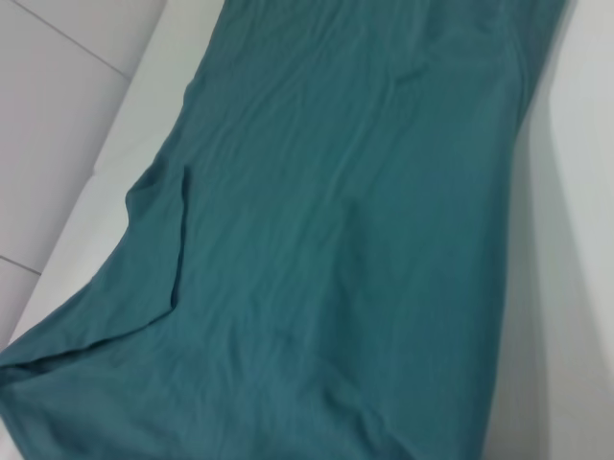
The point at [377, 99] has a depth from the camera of 37.8 cm.
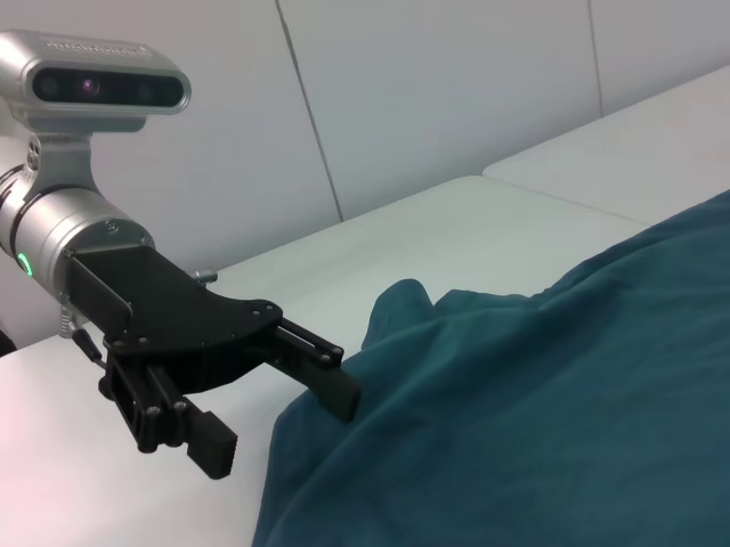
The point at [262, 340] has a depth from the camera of 33.2 cm.
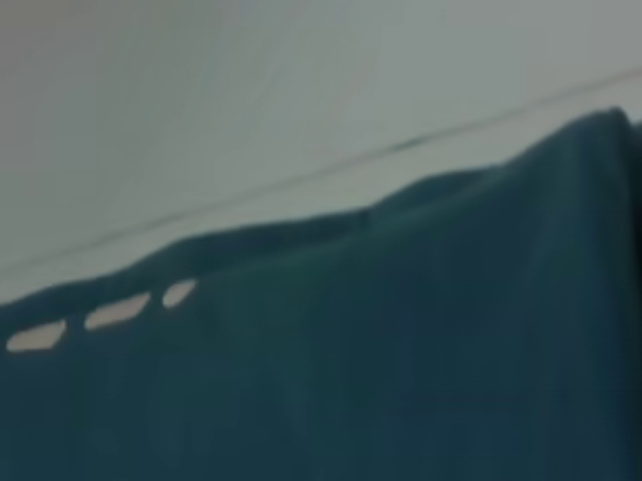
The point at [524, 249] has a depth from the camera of 39.1 cm.
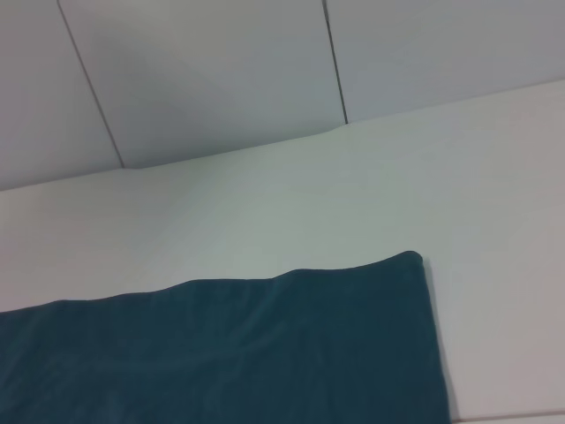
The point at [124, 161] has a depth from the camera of 91.9 cm.
